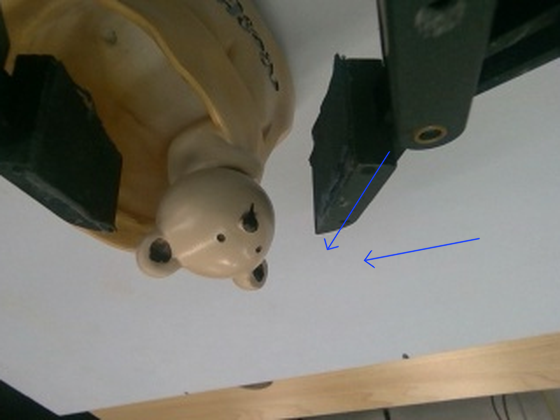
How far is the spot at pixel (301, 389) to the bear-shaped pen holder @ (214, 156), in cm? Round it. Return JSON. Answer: {"result_cm": 32}
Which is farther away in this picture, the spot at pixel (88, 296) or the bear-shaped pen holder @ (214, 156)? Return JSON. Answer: {"result": "spot at pixel (88, 296)"}
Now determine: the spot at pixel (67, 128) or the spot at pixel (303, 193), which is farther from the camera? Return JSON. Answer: {"result": "spot at pixel (303, 193)"}
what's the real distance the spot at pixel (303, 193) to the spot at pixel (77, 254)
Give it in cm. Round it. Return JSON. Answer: {"result_cm": 16}
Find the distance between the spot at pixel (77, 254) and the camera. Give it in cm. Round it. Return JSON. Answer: {"result_cm": 24}
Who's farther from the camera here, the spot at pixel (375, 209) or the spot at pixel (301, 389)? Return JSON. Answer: {"result": "spot at pixel (301, 389)"}
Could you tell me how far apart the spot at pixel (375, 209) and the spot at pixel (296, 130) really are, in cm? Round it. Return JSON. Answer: {"result_cm": 6}
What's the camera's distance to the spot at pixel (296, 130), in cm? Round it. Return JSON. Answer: {"result_cm": 17}
